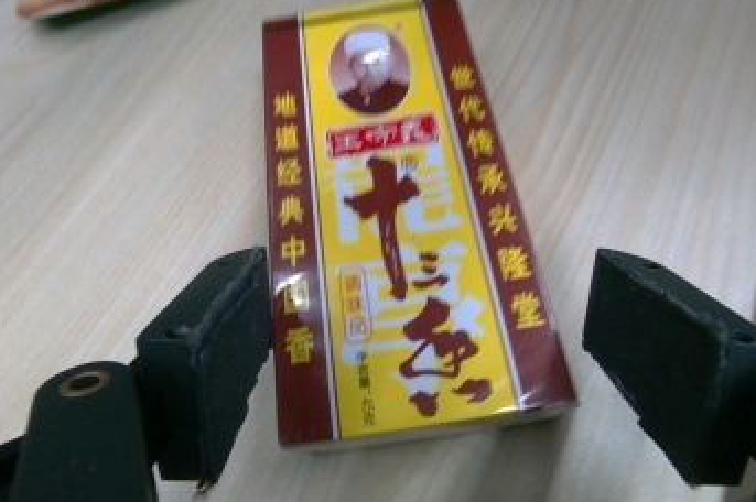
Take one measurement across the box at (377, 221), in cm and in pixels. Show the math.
Physical span ≈ 5.7 cm
Edge pixels: (270, 238), (516, 201)
Apparent span = √((516 - 270)² + (238 - 201)²) = 249 px
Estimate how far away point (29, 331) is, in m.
0.130
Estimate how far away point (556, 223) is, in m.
0.134
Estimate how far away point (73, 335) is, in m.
0.129
